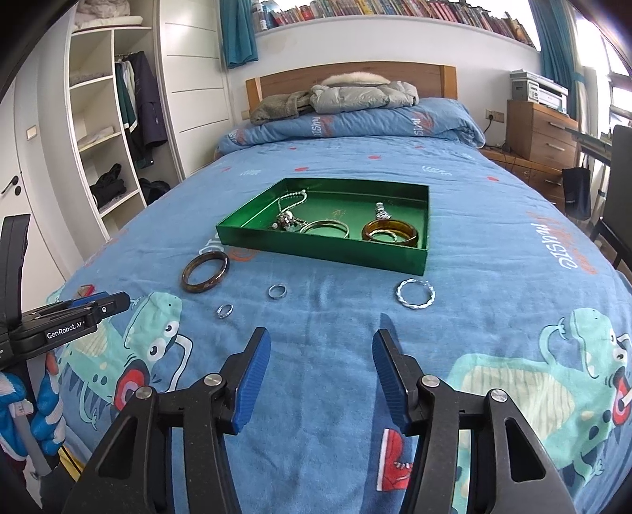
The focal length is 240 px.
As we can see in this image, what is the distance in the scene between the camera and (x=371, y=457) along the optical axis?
0.129m

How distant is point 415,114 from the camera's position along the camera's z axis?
104.5 centimetres

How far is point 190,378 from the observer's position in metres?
0.195

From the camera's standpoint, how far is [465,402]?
0.065 m

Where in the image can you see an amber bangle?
[390, 235]

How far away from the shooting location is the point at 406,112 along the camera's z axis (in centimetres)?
105.8

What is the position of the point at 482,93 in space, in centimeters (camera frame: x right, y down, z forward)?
(118.9, -131.1, 114.6)

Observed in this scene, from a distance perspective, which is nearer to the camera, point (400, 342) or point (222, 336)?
point (400, 342)

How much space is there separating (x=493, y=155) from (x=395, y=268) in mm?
1490

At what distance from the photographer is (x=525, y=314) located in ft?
0.621

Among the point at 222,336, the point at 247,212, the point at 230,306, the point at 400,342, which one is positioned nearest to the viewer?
the point at 400,342

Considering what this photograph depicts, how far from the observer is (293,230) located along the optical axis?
14.22 inches

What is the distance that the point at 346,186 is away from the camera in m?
0.456

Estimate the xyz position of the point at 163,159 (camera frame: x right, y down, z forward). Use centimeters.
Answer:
(-106.7, -74.5, 126.0)

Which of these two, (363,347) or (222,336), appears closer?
(363,347)

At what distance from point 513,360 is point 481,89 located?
78.39 inches

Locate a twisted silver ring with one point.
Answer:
(415,295)

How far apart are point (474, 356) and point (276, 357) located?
17.6cm

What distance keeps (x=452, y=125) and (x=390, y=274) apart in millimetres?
1248
